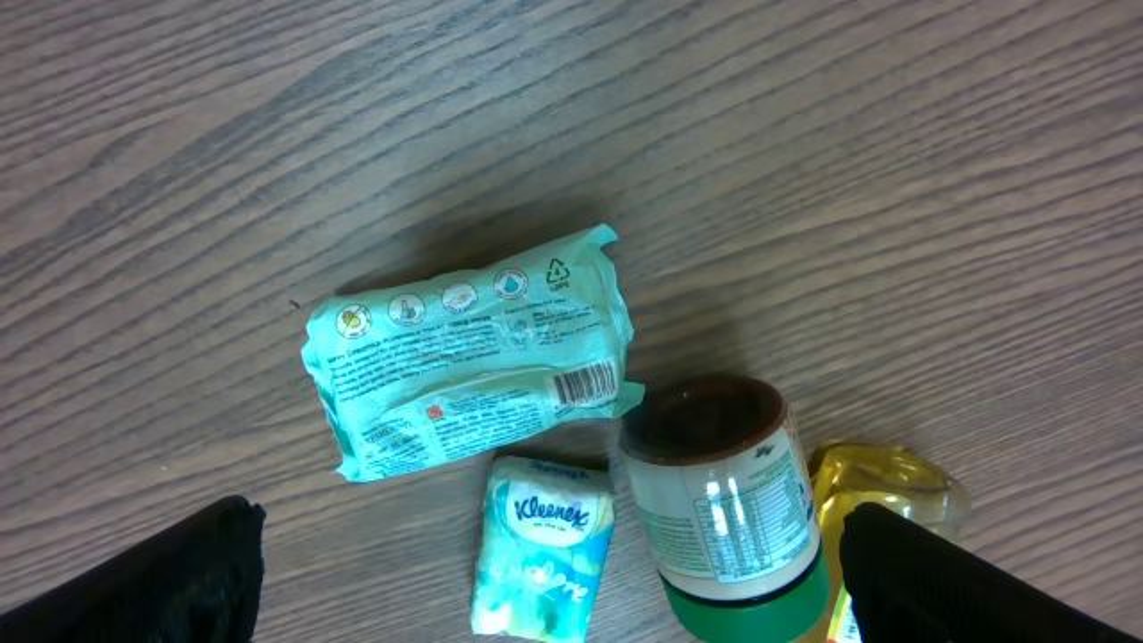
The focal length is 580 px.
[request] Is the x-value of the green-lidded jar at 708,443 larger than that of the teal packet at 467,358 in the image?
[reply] yes
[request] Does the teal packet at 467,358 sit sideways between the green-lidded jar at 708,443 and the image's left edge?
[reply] yes
